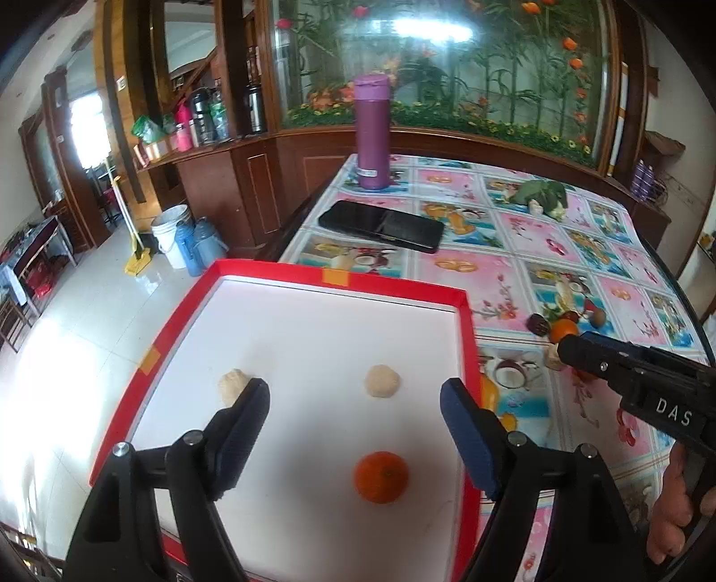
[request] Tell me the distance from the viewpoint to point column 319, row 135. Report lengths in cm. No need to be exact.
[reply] 114
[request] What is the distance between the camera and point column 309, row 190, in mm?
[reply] 1390
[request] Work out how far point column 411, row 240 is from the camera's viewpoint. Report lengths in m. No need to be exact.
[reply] 0.33
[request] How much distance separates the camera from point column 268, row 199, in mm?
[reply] 1399
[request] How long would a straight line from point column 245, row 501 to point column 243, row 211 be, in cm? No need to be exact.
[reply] 150
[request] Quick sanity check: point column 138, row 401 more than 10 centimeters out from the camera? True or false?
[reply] true
